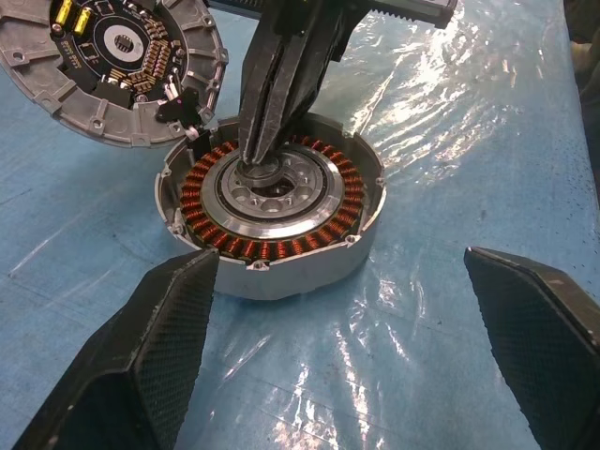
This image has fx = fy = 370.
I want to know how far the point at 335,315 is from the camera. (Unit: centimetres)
15.1 centimetres
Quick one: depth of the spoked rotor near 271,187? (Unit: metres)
0.153 metres
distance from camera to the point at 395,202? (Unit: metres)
0.193 metres
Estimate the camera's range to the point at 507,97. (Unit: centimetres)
26.4 centimetres
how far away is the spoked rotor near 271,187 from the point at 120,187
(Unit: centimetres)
9.4 centimetres
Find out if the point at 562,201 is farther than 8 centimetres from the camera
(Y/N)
Y
